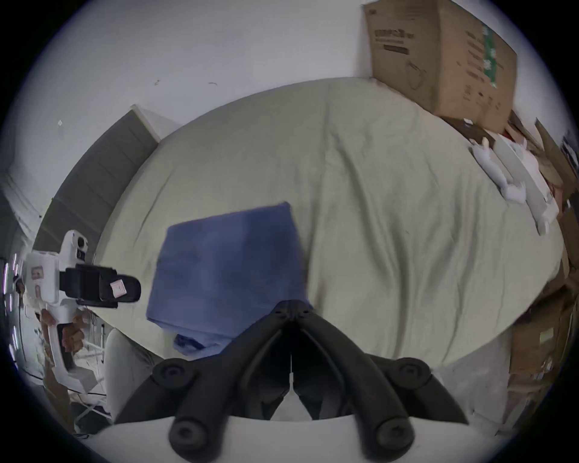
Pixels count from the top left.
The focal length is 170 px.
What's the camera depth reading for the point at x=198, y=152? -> Its depth is about 18.9 inches.
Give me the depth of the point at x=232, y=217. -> That's 10.8 inches.
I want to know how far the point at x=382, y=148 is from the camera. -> Roughly 11.4 inches from the viewpoint.
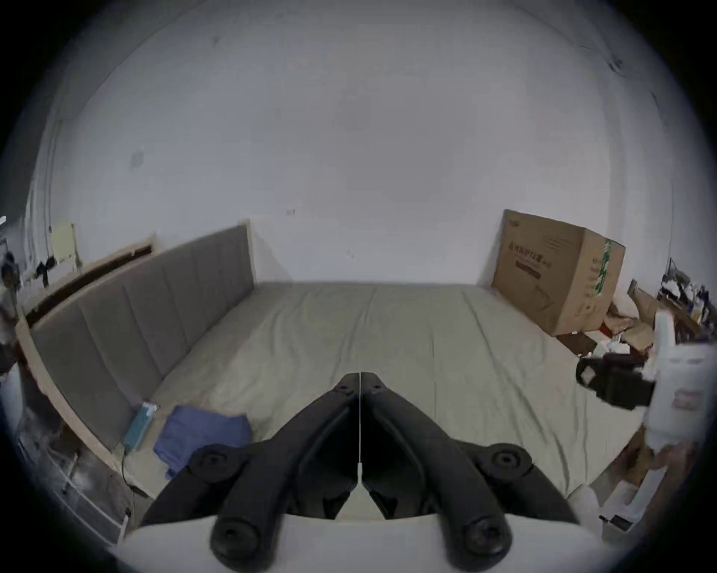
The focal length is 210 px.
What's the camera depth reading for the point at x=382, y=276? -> Its depth is about 47.5 inches.
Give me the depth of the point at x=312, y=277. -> That's 47.6 inches.
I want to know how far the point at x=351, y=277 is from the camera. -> Roughly 47.6 inches from the viewpoint.
